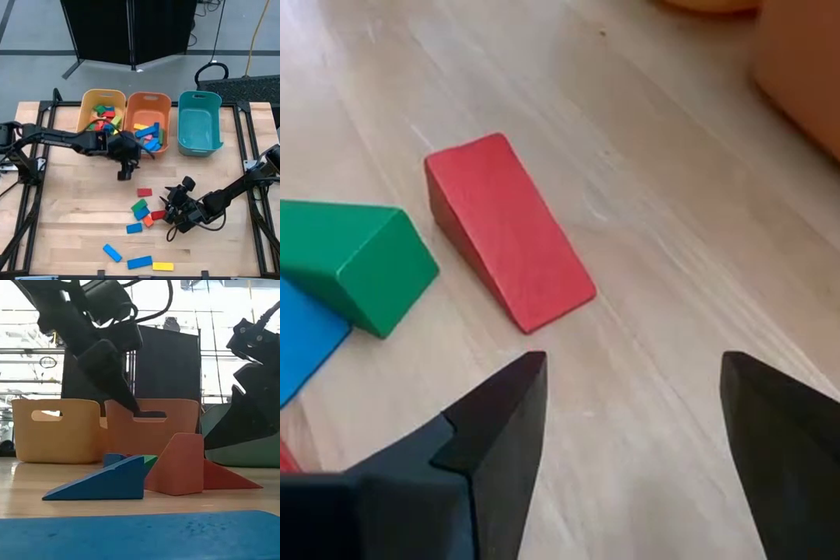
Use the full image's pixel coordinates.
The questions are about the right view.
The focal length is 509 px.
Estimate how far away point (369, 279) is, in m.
0.142
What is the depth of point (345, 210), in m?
0.154
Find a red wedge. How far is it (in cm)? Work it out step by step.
Location: (509, 231)
Edge pixels: (452, 147), (556, 319)
Span in the image = √((556 − 452)² + (319 − 147)²) = 201 px
Real span ≈ 6.5 cm
Depth = focal length × real span ÷ span in the image = 509 × 6.5 ÷ 201 = 16.5 cm
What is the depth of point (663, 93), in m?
0.245
